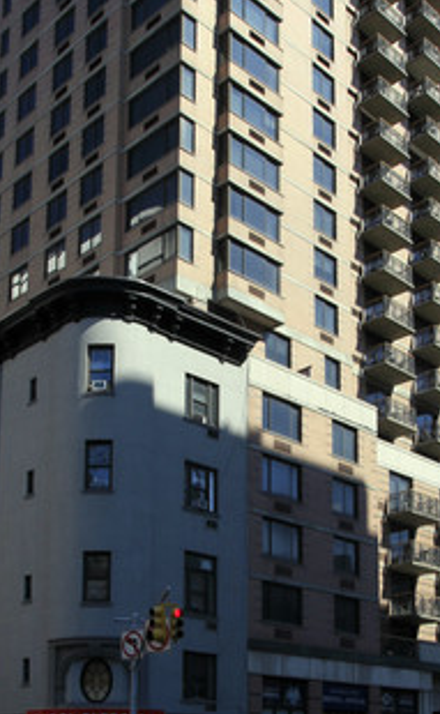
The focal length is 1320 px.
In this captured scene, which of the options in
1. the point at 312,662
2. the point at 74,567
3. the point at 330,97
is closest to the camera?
the point at 74,567

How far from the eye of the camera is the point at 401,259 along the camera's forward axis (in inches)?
2593

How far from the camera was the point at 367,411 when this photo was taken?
58.6 metres

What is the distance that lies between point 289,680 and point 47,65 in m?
32.2

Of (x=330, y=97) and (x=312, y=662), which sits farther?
(x=330, y=97)

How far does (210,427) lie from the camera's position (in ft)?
155

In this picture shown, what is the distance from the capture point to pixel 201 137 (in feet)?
173

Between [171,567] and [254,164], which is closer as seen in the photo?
[171,567]

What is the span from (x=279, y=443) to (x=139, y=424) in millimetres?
9703

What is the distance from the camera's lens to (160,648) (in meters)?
32.9

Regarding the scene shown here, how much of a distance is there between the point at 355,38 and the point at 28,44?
1697 cm

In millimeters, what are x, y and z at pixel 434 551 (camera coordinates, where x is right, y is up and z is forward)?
(10057, -9044, 63258)

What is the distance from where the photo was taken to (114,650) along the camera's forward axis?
41.0 metres

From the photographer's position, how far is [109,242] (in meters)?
55.3

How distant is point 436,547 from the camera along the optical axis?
6425 cm

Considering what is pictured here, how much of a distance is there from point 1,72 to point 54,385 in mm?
31668

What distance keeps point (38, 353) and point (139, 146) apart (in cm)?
1282

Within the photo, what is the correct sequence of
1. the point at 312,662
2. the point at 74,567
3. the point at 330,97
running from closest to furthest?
the point at 74,567, the point at 312,662, the point at 330,97

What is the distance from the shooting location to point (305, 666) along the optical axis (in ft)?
168

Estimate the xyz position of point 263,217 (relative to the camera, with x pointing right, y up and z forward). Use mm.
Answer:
(1831, 5832, 54931)

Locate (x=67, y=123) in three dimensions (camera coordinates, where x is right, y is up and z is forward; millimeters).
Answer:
(-7180, 11017, 61558)

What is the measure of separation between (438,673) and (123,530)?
25030 mm

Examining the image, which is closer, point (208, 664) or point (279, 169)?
point (208, 664)
